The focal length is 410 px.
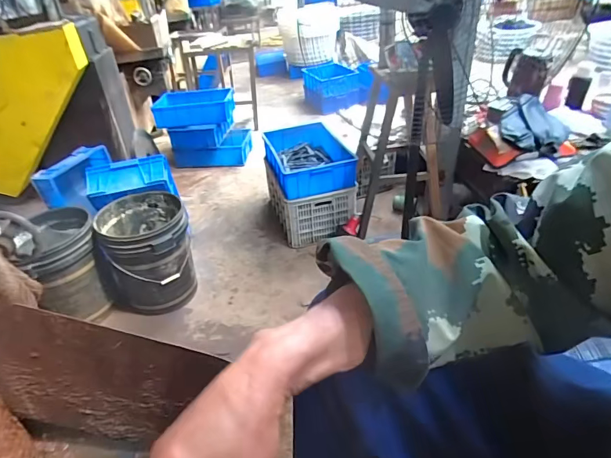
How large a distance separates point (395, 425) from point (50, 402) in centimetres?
39.9

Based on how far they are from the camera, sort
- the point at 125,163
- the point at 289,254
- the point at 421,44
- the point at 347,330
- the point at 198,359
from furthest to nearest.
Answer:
1. the point at 289,254
2. the point at 125,163
3. the point at 421,44
4. the point at 198,359
5. the point at 347,330

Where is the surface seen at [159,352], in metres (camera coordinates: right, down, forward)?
(-0.157, 0.132, 0.423)

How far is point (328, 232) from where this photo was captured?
83.30 inches

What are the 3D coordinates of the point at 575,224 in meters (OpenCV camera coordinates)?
(0.177, -0.003, 0.286)

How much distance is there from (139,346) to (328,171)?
5.183ft

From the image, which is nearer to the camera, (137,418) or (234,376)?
(234,376)

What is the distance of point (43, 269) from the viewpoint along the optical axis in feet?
4.804

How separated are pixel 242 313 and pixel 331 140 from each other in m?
1.185

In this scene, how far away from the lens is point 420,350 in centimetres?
29.0

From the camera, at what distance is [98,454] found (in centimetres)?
51.4

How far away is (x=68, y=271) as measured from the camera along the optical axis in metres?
1.528

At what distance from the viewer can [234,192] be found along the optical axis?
2708 mm

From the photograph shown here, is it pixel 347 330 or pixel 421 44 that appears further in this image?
pixel 421 44

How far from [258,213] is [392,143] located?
0.891m

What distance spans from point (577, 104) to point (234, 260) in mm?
1804

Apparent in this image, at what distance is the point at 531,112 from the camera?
5.448 feet

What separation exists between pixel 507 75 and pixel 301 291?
1.508 metres

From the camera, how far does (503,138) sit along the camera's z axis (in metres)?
1.590

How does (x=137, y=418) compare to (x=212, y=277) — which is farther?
(x=212, y=277)

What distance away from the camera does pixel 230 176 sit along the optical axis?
2.909 m

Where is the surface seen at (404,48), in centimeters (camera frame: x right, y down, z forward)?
(34.2, -63.6, 146.6)

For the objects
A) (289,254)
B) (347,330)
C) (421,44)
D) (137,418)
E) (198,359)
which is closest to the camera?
(347,330)
